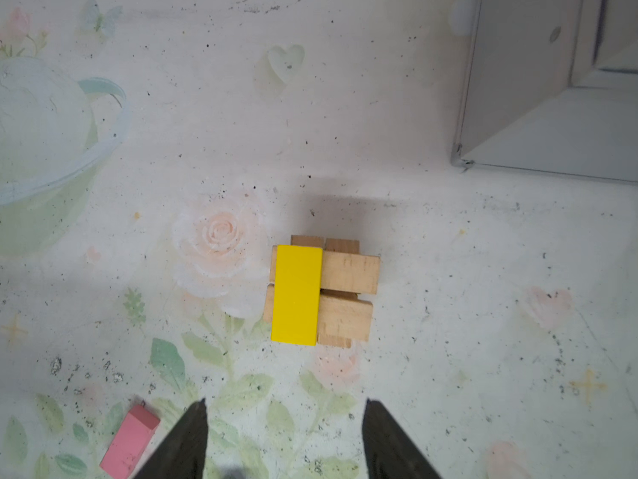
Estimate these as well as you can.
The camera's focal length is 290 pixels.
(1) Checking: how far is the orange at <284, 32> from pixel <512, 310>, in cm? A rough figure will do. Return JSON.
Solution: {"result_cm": null}
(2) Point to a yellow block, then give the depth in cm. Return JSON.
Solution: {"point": [296, 295], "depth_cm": 18}
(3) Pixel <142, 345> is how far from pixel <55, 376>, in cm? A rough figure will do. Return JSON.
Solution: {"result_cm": 10}
